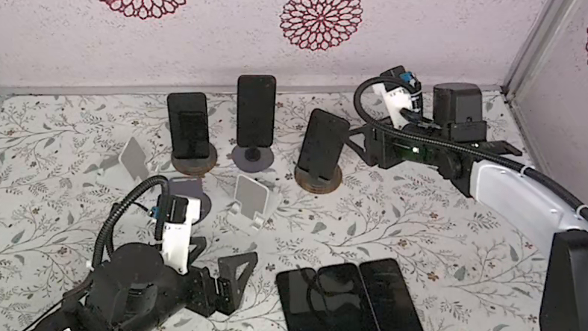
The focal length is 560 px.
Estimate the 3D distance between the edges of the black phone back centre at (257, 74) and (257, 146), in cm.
14.2
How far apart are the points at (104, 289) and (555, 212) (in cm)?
45.7
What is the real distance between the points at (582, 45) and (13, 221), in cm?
112.1
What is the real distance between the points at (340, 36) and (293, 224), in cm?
43.1
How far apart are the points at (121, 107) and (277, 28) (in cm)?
37.8
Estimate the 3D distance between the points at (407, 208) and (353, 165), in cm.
13.4
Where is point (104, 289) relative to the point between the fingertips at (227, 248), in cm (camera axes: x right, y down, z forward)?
-12.4, 0.2, -20.4
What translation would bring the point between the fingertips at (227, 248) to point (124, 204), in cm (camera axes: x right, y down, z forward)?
-10.3, -8.3, -20.8
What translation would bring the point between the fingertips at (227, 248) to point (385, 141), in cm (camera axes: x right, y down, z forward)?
23.5, -14.6, 6.8
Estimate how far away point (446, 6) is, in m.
1.127
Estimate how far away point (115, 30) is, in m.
1.163
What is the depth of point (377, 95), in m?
0.850
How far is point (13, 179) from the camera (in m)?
1.093
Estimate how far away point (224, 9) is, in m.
1.131
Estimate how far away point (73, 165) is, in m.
1.112
